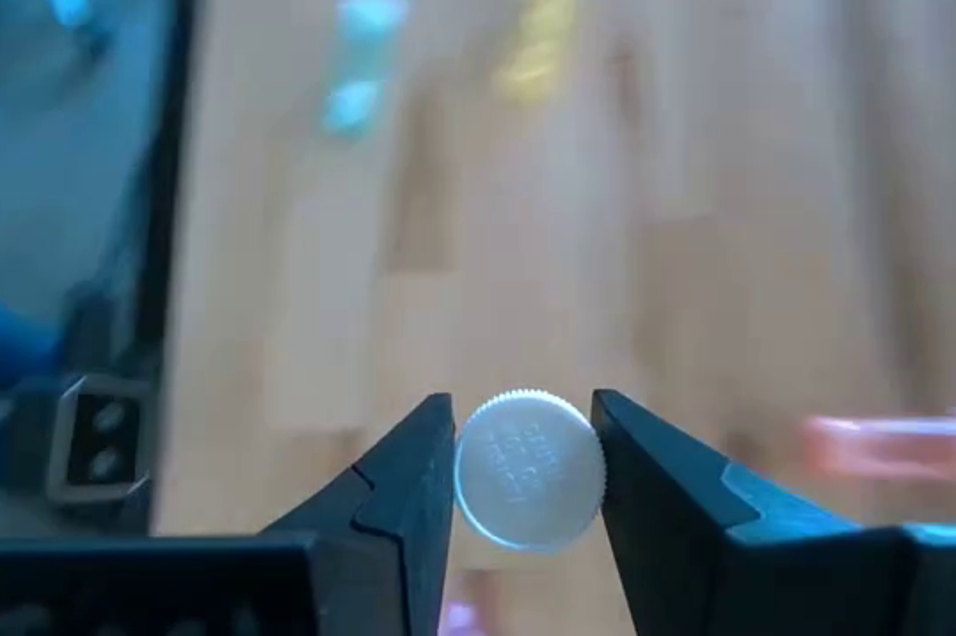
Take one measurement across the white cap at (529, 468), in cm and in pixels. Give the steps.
Real size ≈ 2.6 cm
Edge pixels: (529, 391), (529, 549)
Size in the image = 549 - 391 = 158 px
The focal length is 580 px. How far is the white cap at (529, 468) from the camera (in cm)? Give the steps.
Distance = focal length * real size / size in the image = 580 * 2.6 / 158 = 9.5 cm
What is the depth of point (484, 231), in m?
0.260
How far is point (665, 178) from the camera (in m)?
0.256
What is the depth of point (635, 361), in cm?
24.0
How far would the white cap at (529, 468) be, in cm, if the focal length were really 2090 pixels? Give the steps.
Distance = focal length * real size / size in the image = 2090 * 2.6 / 158 = 34.4 cm
